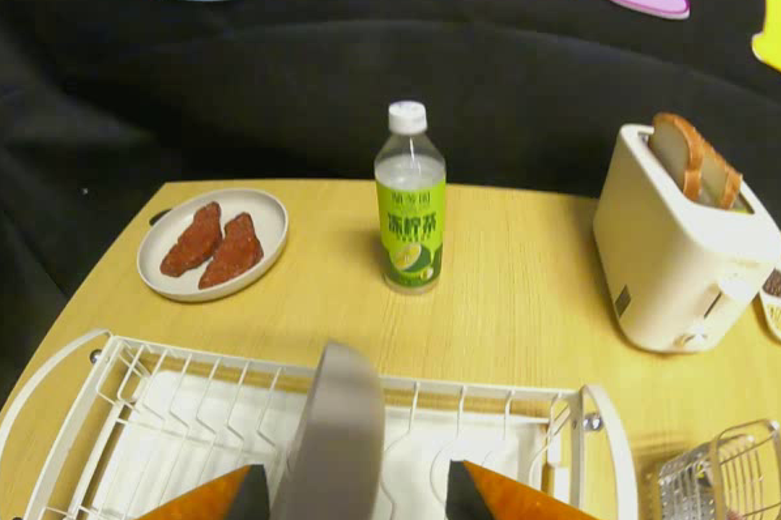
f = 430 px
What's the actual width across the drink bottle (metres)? about 0.055 metres
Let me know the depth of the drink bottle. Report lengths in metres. about 0.327 metres
